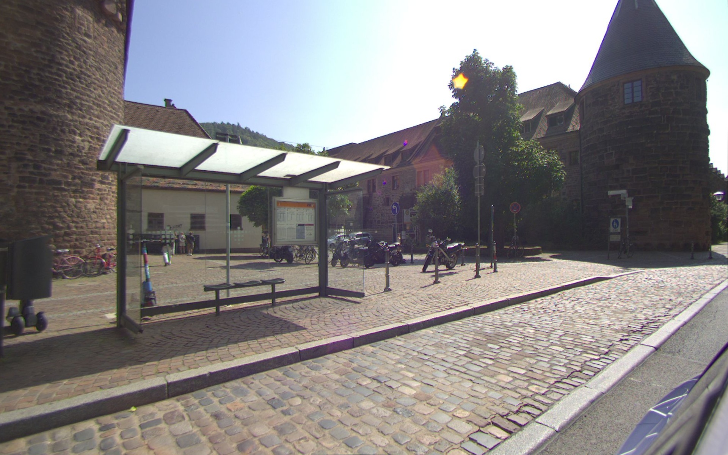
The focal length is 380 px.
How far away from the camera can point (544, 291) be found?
26.7 ft

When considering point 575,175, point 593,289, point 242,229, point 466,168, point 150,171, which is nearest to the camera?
point 150,171

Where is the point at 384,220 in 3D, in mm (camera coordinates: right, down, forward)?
(3326, -393, 48837)

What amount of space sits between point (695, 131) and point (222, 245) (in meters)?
34.1

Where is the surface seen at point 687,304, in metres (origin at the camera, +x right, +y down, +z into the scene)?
(6.15, 1.47, 7.03)

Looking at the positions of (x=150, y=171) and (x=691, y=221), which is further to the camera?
(x=691, y=221)

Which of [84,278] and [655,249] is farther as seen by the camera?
[655,249]

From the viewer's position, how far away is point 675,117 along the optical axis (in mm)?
24183

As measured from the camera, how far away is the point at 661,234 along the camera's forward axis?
2433 cm

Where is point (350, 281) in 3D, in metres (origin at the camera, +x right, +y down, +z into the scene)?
(-0.23, 1.46, 9.78)

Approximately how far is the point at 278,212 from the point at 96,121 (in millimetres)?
10852

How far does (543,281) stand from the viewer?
361 inches

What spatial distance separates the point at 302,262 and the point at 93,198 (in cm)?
995

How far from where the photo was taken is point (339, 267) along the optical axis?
14452mm

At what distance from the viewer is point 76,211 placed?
42.1 feet

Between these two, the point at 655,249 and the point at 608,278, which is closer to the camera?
the point at 608,278

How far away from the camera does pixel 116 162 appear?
543cm

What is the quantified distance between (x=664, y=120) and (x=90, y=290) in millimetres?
31583

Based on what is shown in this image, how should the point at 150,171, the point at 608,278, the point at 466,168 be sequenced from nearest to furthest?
the point at 150,171 < the point at 608,278 < the point at 466,168

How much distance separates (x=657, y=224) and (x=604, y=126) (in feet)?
24.1

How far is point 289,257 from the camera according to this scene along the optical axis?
61.9 ft

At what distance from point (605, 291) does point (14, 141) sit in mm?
16921

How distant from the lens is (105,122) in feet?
46.4
